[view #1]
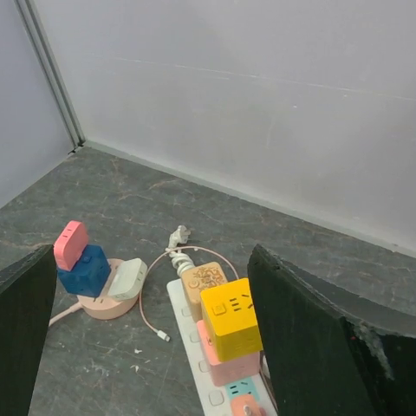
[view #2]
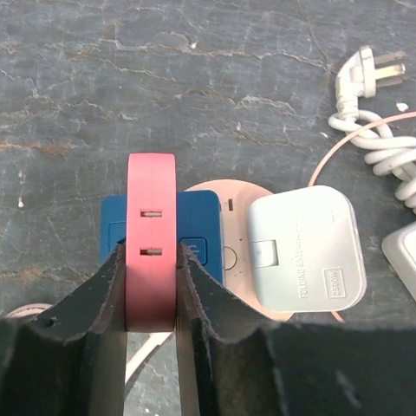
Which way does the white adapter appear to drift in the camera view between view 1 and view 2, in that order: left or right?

Right.

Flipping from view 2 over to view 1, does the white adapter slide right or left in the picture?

Left.

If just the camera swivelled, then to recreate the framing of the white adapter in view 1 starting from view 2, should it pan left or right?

Right.

